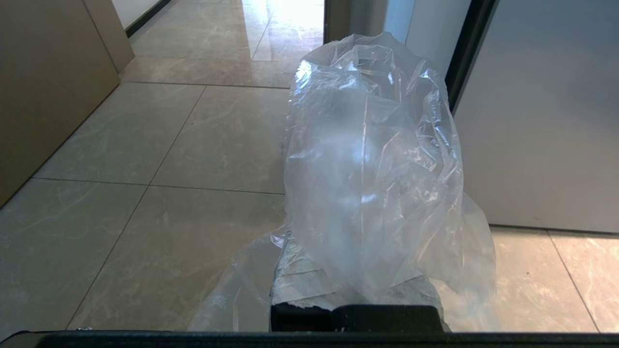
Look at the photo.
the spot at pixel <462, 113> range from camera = 0.624 meters.
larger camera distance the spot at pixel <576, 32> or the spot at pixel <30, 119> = The spot at pixel <30, 119>.
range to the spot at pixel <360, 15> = 1.148 meters.
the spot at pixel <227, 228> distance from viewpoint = 0.886 meters.
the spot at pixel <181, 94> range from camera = 1.363 meters.
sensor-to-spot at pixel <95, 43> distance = 1.257 meters.
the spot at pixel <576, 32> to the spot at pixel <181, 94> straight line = 1.323 meters.
